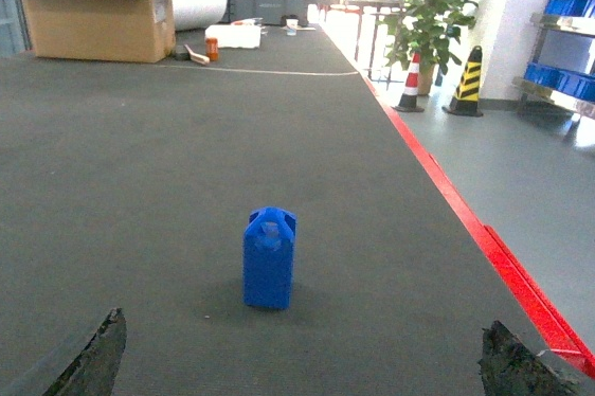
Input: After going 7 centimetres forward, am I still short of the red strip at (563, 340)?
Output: yep
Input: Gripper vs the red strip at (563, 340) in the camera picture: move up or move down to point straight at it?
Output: down
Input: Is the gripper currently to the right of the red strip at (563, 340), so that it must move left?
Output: nope
